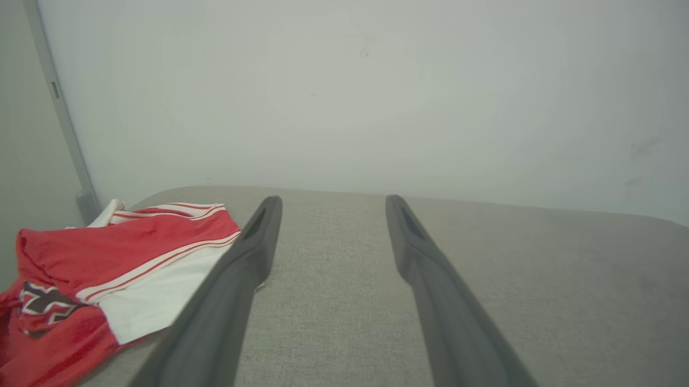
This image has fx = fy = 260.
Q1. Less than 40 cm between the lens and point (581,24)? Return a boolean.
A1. False

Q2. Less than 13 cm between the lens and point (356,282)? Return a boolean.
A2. False

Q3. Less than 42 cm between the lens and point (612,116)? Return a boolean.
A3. False

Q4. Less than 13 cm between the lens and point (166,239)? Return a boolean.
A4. False

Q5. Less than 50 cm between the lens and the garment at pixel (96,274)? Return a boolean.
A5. True

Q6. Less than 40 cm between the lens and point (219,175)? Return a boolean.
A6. False

